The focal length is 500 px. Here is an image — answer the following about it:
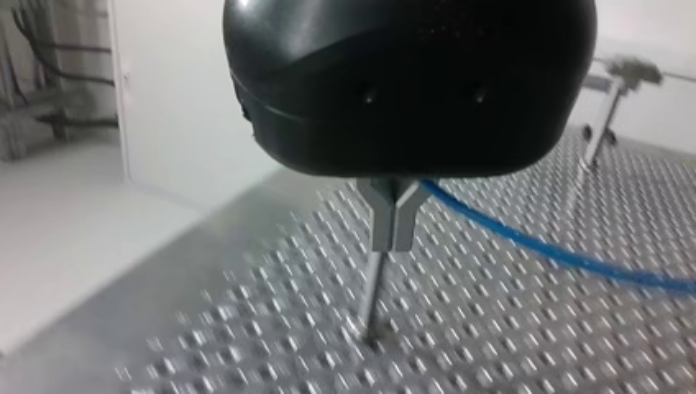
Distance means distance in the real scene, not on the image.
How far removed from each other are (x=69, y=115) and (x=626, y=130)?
1842 mm

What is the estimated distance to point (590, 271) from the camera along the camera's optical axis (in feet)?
1.139

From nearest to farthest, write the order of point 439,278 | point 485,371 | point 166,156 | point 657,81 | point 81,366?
point 81,366
point 485,371
point 439,278
point 657,81
point 166,156

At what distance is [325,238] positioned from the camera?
1.094ft

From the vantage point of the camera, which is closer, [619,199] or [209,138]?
[619,199]

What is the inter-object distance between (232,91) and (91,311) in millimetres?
1229

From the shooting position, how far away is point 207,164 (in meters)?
1.546

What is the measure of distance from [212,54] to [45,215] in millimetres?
704

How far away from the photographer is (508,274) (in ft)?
1.076

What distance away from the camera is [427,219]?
0.380 metres

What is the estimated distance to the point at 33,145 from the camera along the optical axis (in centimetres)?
184.4

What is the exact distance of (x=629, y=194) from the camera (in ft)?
1.578

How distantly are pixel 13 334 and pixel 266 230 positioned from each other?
108.1cm

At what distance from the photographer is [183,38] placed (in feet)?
4.541

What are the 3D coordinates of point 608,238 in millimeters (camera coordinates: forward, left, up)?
(394, -201, -24)

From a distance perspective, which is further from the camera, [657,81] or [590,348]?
[657,81]

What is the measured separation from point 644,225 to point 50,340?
0.436m

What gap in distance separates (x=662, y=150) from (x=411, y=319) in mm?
520

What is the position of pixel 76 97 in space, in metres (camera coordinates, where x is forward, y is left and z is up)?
(1.868, 1.028, 0.412)

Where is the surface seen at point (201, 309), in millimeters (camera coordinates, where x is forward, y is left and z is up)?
(258, 78, -52)

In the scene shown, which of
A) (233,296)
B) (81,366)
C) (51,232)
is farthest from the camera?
(51,232)

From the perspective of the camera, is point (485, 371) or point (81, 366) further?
point (485, 371)

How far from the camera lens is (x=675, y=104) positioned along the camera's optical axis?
1.005m
